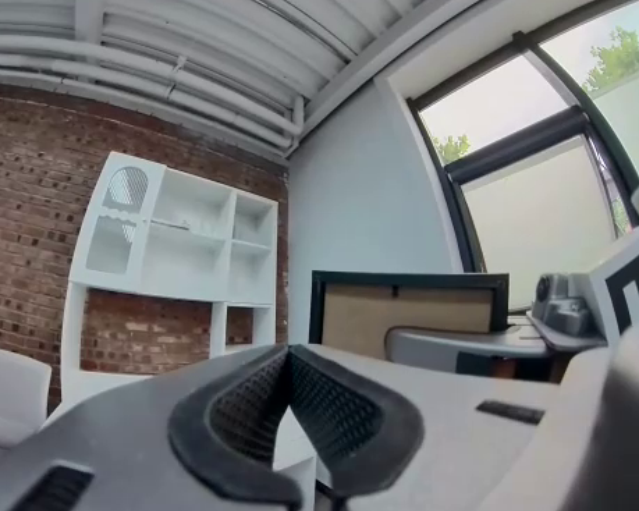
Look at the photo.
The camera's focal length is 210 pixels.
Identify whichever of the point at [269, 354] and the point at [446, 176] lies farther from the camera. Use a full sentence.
In terms of distance to the camera, between the point at [269, 354] and the point at [446, 176] the larger belongs to the point at [446, 176].
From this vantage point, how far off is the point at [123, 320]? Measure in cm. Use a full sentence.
The camera sees the point at [123, 320] at a depth of 80.8 cm.
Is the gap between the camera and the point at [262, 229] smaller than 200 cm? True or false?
True
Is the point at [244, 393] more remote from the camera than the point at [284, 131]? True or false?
False
